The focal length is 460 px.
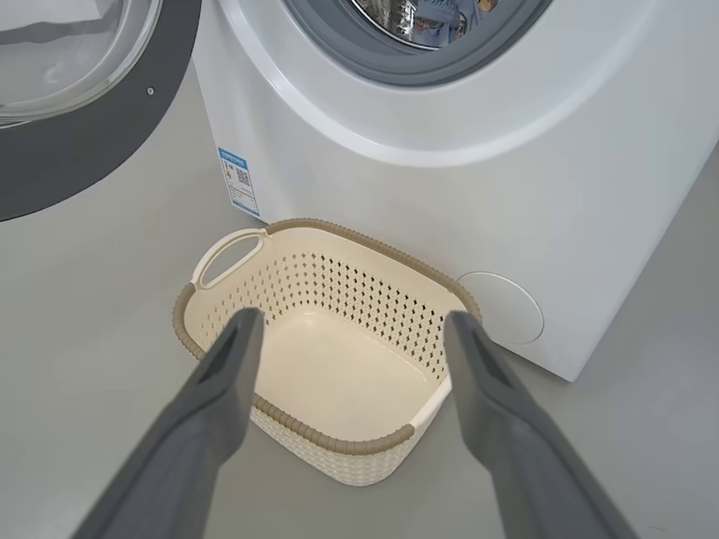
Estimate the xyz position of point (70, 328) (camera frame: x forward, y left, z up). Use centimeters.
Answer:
(59.6, 38.7, -7.9)

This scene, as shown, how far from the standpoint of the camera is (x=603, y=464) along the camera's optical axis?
1.539 ft

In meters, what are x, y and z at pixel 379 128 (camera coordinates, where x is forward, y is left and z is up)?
(0.477, -0.020, 0.149)

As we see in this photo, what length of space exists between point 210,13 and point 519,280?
1.472ft

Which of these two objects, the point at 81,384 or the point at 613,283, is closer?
the point at 613,283

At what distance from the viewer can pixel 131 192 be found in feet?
2.667

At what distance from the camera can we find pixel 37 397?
0.524 m

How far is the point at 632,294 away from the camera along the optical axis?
635 millimetres

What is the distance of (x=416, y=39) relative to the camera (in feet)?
1.751

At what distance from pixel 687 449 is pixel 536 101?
1.278 ft

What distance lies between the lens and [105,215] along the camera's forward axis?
2.505 ft

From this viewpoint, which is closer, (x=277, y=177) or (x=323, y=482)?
(x=323, y=482)

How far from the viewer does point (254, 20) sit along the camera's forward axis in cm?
48.6

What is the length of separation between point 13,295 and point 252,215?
1.213 feet

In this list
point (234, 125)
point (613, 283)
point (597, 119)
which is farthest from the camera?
point (234, 125)

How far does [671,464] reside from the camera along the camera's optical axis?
1.547 feet

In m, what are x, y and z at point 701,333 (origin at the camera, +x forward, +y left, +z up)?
(0.592, -0.429, -0.080)

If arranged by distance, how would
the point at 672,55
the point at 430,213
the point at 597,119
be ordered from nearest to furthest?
the point at 672,55
the point at 597,119
the point at 430,213

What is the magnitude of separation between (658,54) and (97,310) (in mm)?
672

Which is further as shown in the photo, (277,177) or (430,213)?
(277,177)

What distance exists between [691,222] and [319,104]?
0.634 m

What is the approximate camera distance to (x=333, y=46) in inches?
17.76

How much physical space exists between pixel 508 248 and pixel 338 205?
216 millimetres
